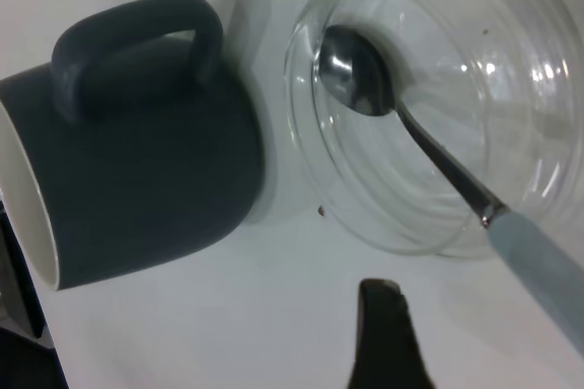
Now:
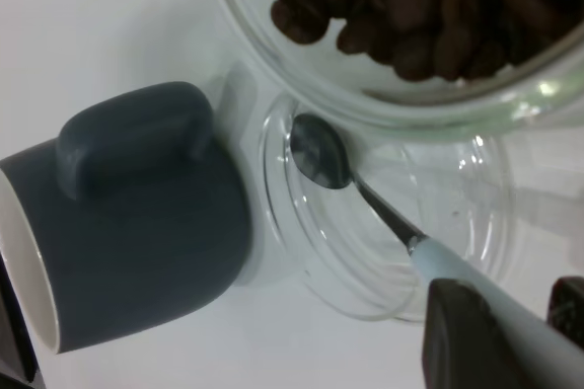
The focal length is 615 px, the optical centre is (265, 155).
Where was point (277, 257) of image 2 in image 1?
[292, 192]
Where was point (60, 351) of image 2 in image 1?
[60, 287]
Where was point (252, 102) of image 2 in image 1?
[266, 20]
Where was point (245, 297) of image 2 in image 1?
[257, 237]
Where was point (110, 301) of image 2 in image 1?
[112, 233]
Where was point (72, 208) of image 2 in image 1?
[69, 131]
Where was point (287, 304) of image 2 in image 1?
[302, 242]
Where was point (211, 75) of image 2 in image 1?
out of view
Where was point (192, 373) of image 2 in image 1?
[200, 320]
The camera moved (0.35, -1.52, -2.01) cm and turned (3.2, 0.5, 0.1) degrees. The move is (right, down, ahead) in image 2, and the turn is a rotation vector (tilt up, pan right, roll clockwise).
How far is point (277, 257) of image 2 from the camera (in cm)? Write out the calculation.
Match in image 1: (292, 192)
Lens distortion: small
Corrected for the turn = (292, 192) rotated by (-3.2, -0.5, -0.1) degrees = (287, 227)
Parallax in y = 227 - 257 = -30 px
Pixels from centre = 227 - 155 = 72 px
Depth = (focal length * move down - pixels from centre * move ahead) / parallax = (615 * (-1.52) - 72 * (-2.01)) / (-30) = (-934.8 - (-144.72)) / (-30) = -790.08 / (-30) = 26.3 cm
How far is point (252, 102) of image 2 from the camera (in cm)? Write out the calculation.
Match in image 1: (266, 20)
Lens distortion: small
Corrected for the turn = (266, 20) rotated by (-3.2, -0.5, -0.1) degrees = (260, 56)
Parallax in y = 56 - 102 = -46 px
Pixels from centre = 56 - 155 = -99 px
Depth = (focal length * move down - pixels from centre * move ahead) / parallax = (615 * (-1.52) - (-99) * (-2.01)) / (-46) = (-934.8 - 198.99) / (-46) = -1133.79 / (-46) = 24.6 cm
